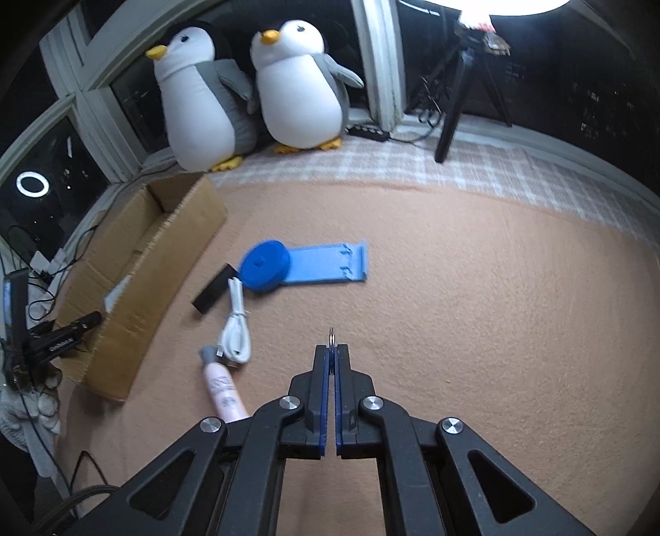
Is the blue cap at (267, 263) over 9.2 centimetres across? Yes or no? Answer: No
The blue cap at (267, 263) needs to end up where the cardboard box at (173, 243) is; how far left/right, up/down and forward/back should it go by the camera's axes? Answer: 10.0 centimetres left, 2.3 centimetres up and 0.1 centimetres back
